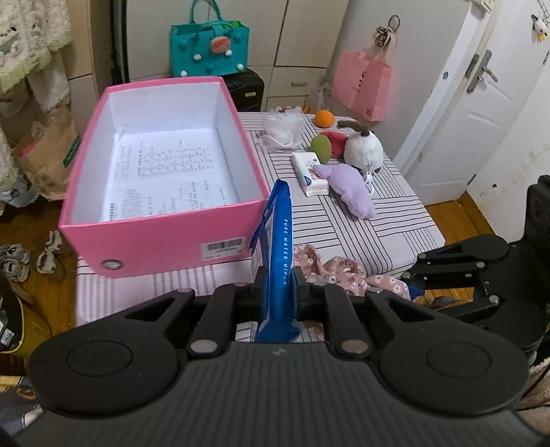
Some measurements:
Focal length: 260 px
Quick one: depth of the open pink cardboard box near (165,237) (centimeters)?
22.4 centimeters.

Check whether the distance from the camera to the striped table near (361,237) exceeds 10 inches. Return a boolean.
True

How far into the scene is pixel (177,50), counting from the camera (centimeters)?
71.7 centimeters.

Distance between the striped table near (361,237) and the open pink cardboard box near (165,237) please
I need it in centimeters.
28.0 centimeters.

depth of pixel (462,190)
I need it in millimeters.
1516 millimeters.

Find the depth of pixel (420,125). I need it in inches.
35.5 inches.

